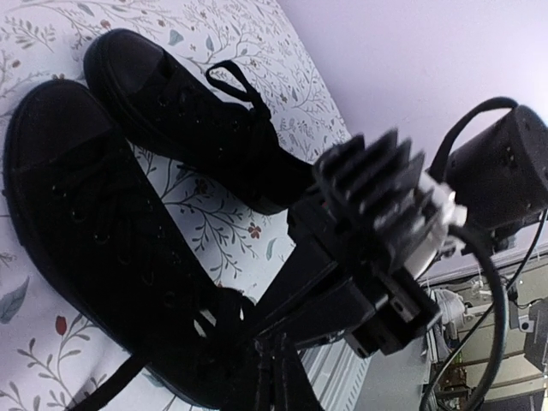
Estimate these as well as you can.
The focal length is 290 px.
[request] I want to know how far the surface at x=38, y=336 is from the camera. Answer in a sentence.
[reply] The z-distance from the camera to the surface at x=38, y=336 is 11.6 cm.
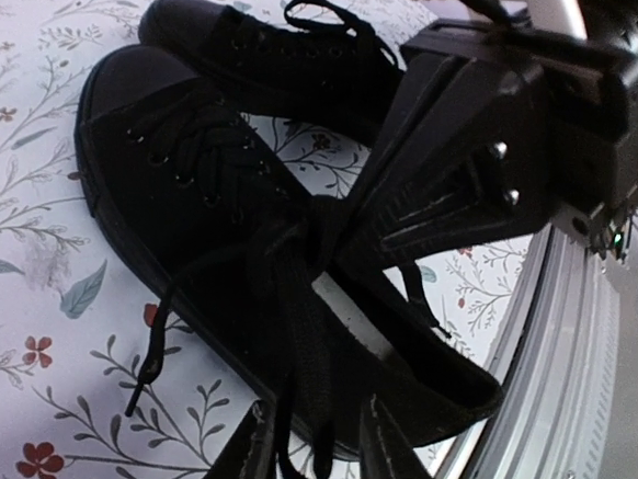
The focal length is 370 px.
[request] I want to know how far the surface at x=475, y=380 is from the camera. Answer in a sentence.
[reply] The z-distance from the camera to the surface at x=475, y=380 is 11.7 cm.
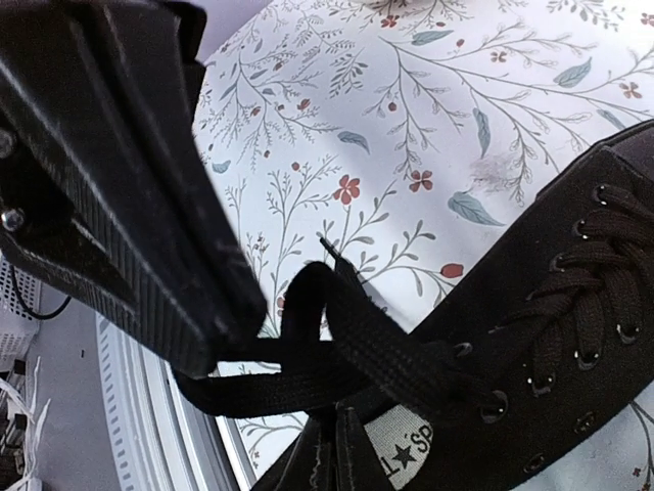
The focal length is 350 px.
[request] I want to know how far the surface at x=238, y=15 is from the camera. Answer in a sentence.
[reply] The z-distance from the camera to the surface at x=238, y=15 is 43.8 cm.
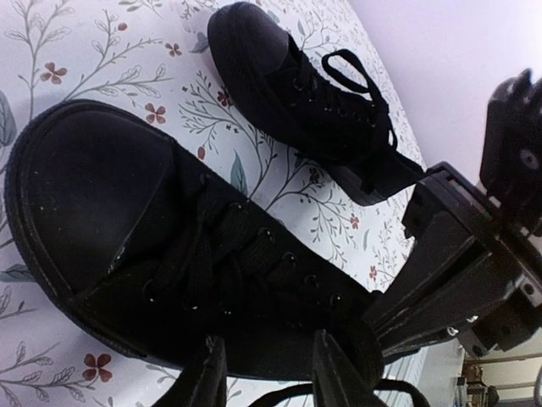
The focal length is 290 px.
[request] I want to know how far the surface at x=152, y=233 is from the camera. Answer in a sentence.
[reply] The z-distance from the camera to the surface at x=152, y=233 is 9.1 cm.
